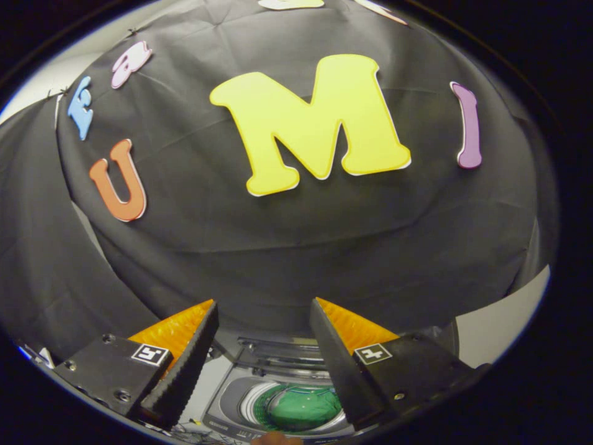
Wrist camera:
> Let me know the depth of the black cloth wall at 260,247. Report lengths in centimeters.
52.4 cm.
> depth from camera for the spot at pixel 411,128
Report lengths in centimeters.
34.3 cm.
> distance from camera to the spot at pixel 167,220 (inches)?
19.8 in.
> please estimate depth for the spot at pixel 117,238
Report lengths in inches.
20.7 in.
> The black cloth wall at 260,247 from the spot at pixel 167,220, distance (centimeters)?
29.9 cm.
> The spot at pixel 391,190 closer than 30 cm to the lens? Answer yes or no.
No.
